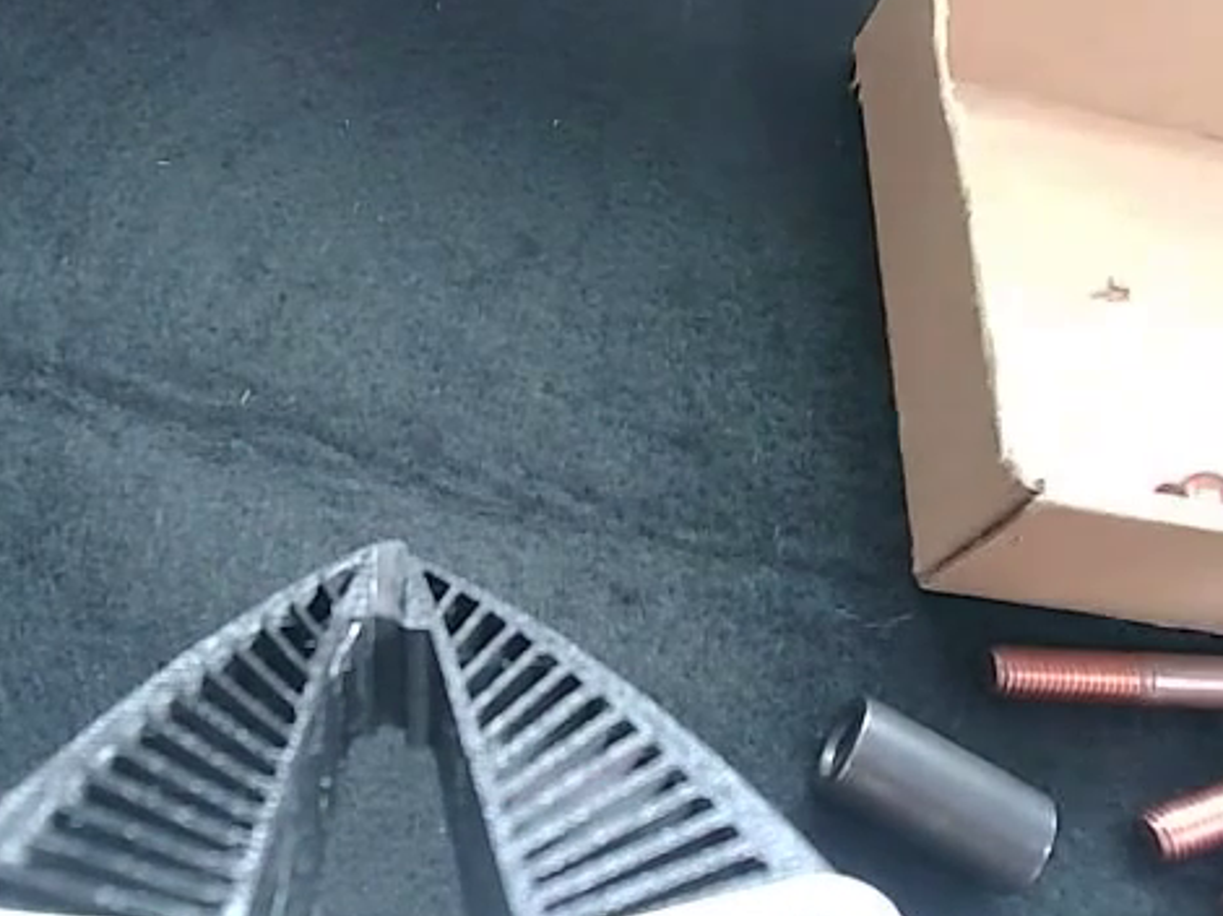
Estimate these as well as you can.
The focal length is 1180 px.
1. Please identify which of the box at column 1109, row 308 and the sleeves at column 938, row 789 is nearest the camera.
The sleeves.
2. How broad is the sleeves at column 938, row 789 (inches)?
0.6 in.
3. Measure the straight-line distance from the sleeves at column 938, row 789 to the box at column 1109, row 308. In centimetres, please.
13.2 cm.
